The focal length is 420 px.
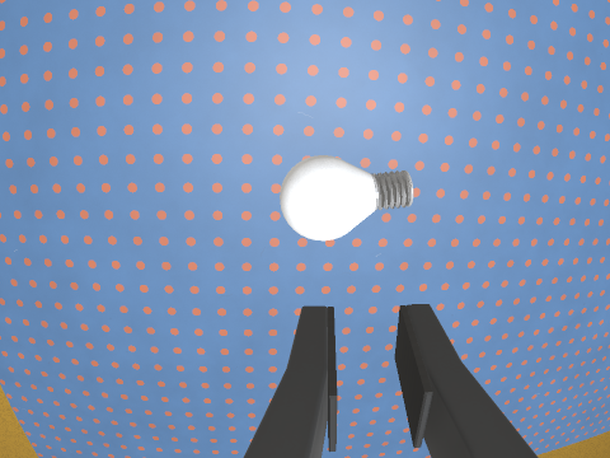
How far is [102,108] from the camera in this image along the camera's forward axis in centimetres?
26.2

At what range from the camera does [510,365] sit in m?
0.40

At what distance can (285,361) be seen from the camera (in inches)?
14.27

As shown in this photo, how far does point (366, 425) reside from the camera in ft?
1.35

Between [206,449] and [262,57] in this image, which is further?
[206,449]

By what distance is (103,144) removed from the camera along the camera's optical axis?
27.2cm

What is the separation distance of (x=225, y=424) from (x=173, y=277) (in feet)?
0.58

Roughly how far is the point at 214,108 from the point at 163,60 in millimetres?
49

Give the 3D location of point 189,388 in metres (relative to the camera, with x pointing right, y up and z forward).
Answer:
(-0.110, -0.150, 0.366)

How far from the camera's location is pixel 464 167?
30.7cm

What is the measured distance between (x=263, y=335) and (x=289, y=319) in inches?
1.05

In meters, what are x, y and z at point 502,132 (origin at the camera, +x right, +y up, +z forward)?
(0.156, 0.076, 0.298)

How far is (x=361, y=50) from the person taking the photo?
0.871 feet

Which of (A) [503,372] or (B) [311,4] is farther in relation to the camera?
(A) [503,372]

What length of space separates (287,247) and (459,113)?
16.5 cm

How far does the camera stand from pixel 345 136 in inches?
11.37

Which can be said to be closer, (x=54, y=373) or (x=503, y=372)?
(x=54, y=373)
